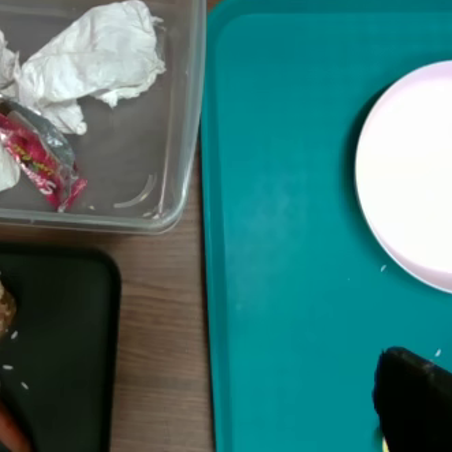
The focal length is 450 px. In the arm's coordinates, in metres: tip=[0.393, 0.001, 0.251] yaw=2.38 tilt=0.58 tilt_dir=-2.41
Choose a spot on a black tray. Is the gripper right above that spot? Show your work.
Black tray: at (62, 281)
Going straight down, the gripper lands at: (147, 291)
Gap right in the picture ≈ -0.066 m
Gap up in the picture ≈ 0.007 m
Picture right, in the arm's axes = (cos(yaw), sin(yaw)) = (cos(2.38), sin(2.38)) = (-0.724, 0.690)
Picture up, in the arm's axes = (-sin(yaw), cos(yaw)) = (-0.690, -0.724)
Move = gap right · picture right + gap up · picture up = -0.066 · (-0.724, 0.690) + 0.007 · (-0.690, -0.724) = (0.043, -0.051) m
New position = tip + move = (0.393, 0.001) + (0.043, -0.051) = (0.436, -0.050) m
Distance to move = √(0.043² + (-0.051)²) = 0.067 m
Lined up (within 0.02 m)? 0.067 ≥ 0.02, so no
